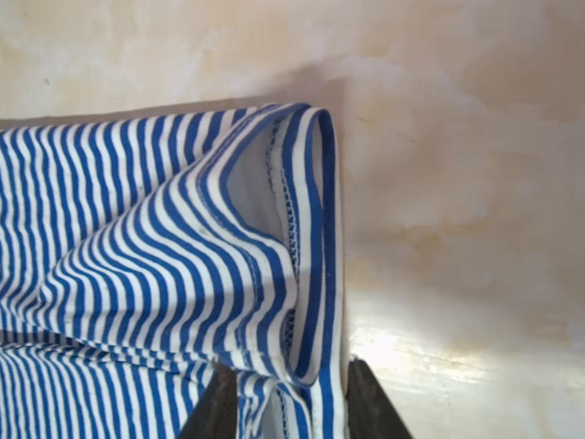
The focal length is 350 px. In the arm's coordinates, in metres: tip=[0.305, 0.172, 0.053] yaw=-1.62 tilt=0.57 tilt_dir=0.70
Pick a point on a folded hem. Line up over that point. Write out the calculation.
Folded hem: pixel (313, 231)
Spot straight below the gripper: (327, 326)
Offset right in the picture ≈ -0.005 m
Offset up in the picture ≈ 0.033 m
Picture right, in the arm's axes = (cos(yaw), sin(yaw)) = (cos(-1.62), sin(-1.62)) = (-0.049, -0.999)
Picture up, in the arm's axes = (-sin(yaw), cos(yaw)) = (0.999, -0.049)
Move = offset right × picture right + offset up × picture up = -0.005 × (-0.049, -0.999) + 0.033 × (0.999, -0.049) = (0.033, 0.003) m
New position = tip + move = (0.305, 0.172) + (0.033, 0.003) = (0.338, 0.175) m
Distance to move = √(0.033² + 0.003²) = 0.033 m
Already lined up (within 0.02 m)? 0.033 ≥ 0.02, so no
